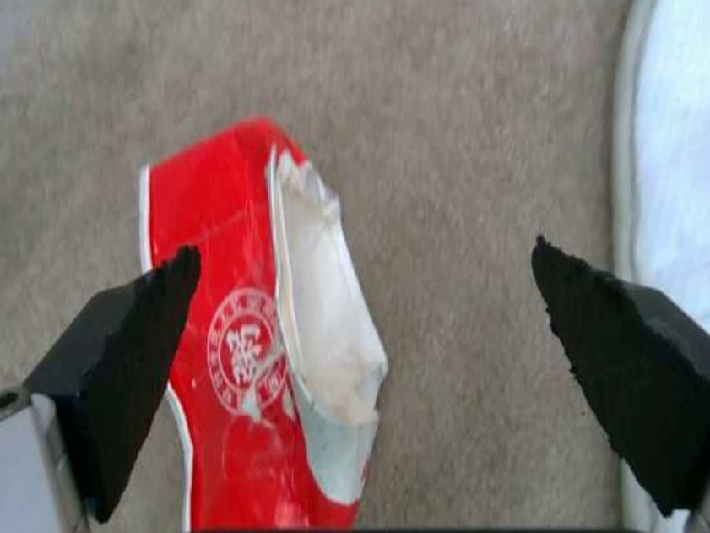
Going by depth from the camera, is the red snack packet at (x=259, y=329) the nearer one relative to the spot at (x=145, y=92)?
Yes.
